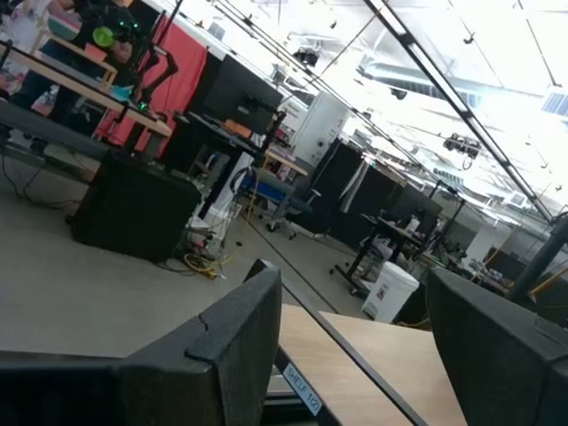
far object the spot at pixel [366, 307] vs the spot at pixel [310, 178]	the spot at pixel [310, 178]
the spot at pixel [188, 240] depth	11 ft
distance from camera to the spot at pixel [485, 224]	15 ft
the spot at pixel [366, 307]–the spot at pixel [188, 240] distance	6 ft
depth at the spot at pixel [194, 224]	11 ft
